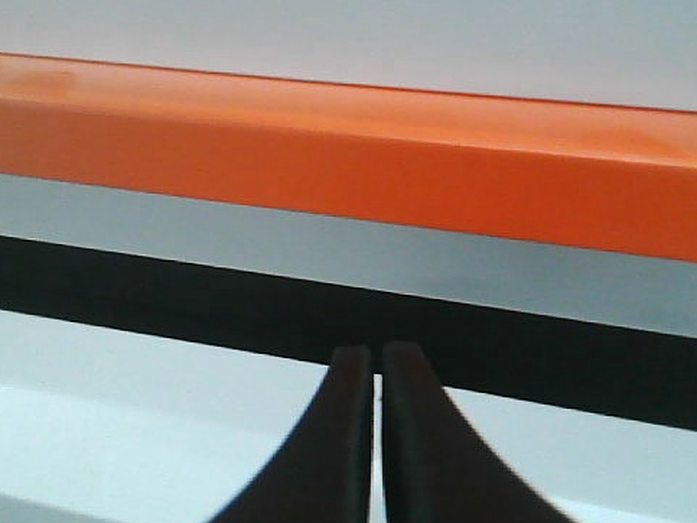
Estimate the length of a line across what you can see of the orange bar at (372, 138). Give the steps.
True span: about 3.3 cm
Edges: (365, 219), (377, 88)
Span in the image = sqrt((377 - 365)^2 + (219 - 88)^2) = 132 px
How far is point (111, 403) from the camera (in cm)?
22.6
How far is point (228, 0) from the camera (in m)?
0.17
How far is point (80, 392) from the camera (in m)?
0.23
